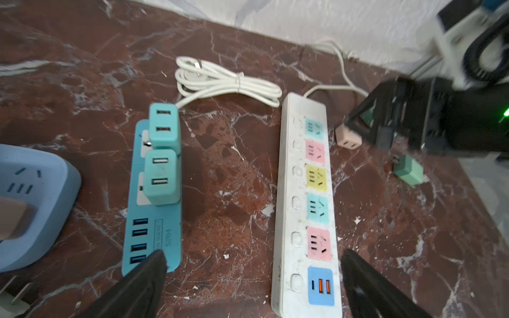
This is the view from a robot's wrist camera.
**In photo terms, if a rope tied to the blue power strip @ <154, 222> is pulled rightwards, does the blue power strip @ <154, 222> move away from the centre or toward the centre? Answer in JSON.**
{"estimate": "toward the centre"}

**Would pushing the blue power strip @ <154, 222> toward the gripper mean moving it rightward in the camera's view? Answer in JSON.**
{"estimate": "yes"}

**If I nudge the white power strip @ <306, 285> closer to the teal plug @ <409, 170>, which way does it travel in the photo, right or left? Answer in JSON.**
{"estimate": "right"}

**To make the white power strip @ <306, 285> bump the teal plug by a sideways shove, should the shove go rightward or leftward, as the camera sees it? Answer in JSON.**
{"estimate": "rightward"}

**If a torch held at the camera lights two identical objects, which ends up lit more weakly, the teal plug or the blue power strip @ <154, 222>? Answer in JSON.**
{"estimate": "the teal plug"}

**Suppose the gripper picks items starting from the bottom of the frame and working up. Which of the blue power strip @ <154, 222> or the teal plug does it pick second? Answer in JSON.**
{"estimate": "the teal plug"}

